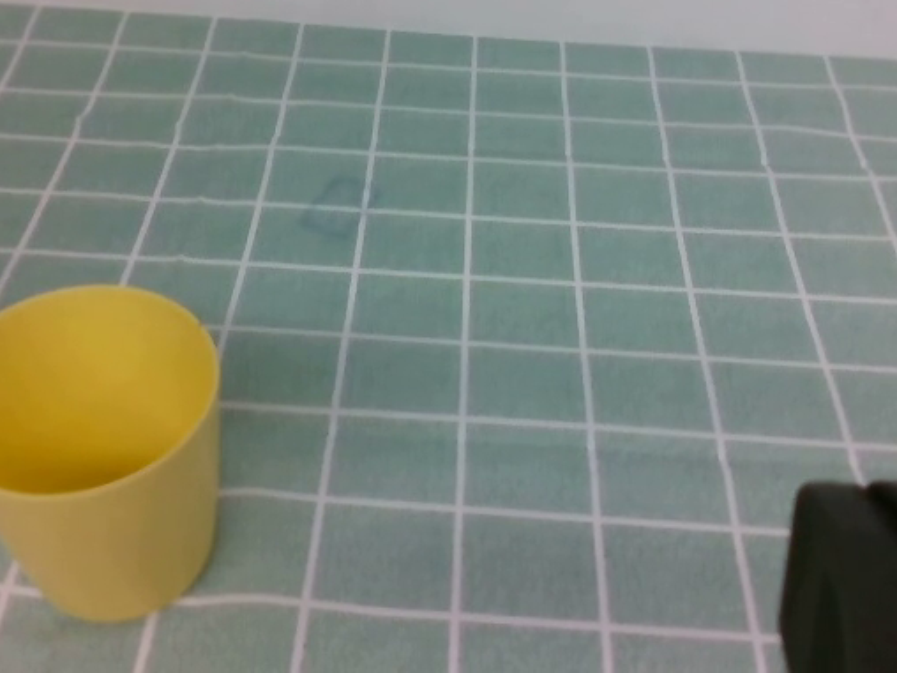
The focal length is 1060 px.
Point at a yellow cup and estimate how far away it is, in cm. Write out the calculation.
Pixel: (73, 407)
Endpoints: (12, 307), (199, 571)
Size in the image = sqrt((199 - 12)^2 + (571 - 307)^2) = 324 px
True size: about 10.2 cm
Distance = focal length * true size / size in the image = 1060 * 10.2 / 324 = 33.4 cm
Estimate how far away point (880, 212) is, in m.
0.516
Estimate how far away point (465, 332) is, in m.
0.442
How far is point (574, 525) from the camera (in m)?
0.377
